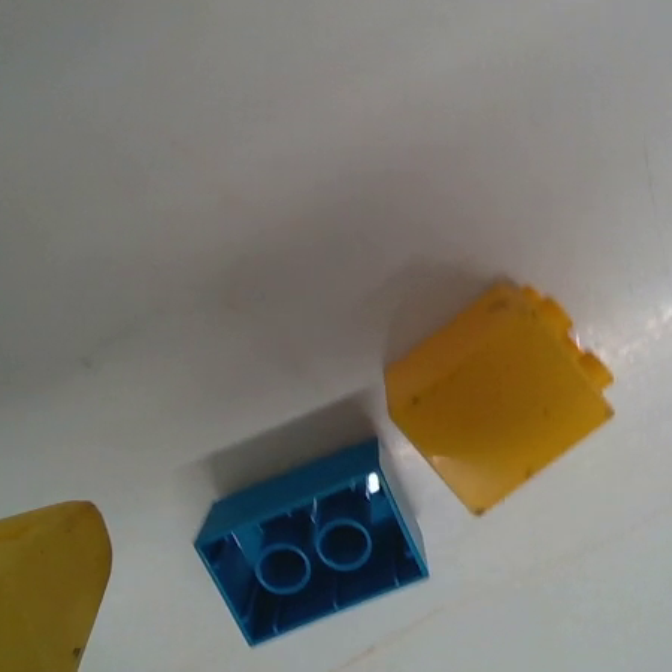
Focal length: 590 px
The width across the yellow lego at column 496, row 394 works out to 4 centimeters.
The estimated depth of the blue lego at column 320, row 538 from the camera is 14 centimeters.
